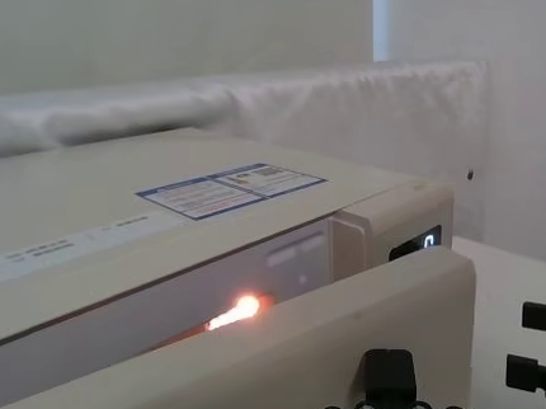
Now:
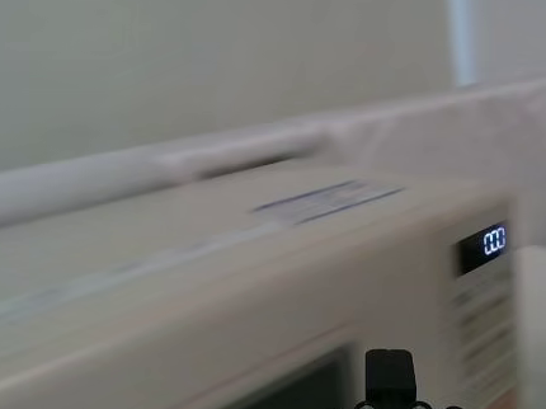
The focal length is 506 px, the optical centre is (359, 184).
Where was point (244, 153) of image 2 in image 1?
[130, 115]
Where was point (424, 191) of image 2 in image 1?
[353, 183]
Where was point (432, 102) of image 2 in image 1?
[350, 75]
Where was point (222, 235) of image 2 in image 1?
[92, 232]
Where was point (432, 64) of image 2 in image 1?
[349, 33]
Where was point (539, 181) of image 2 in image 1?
[448, 166]
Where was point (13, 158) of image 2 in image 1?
out of view
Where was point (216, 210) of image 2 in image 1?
[87, 191]
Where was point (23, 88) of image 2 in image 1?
out of view
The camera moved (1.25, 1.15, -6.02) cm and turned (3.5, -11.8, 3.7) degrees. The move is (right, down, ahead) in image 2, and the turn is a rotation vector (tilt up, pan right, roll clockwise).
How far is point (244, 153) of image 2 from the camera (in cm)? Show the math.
Match in image 1: (130, 115)
Lens distortion: small
Without the rotation = (130, 115) rotated by (-3.5, 11.8, -3.7) degrees = (245, 160)
Shift in y = 160 − 153 = 7 px, too small to triangulate
Depth by eye ≈ 53.1 cm
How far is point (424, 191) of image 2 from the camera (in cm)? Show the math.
Match in image 1: (353, 183)
Lens distortion: small
Without the rotation = (353, 183) rotated by (-3.5, 11.8, -3.7) degrees = (459, 211)
Shift in x = 459 − 424 = 35 px
Pixels from centre = 459 − 359 = 100 px
Depth = (focal length × move right − pixels from centre × move ahead) ÷ shift = (506 × 1.25 − 100 × (-6.02)) ÷ 35 = (632.5 − (-602)) ÷ 35 = 1234.5 ÷ 35 = 35.3 cm
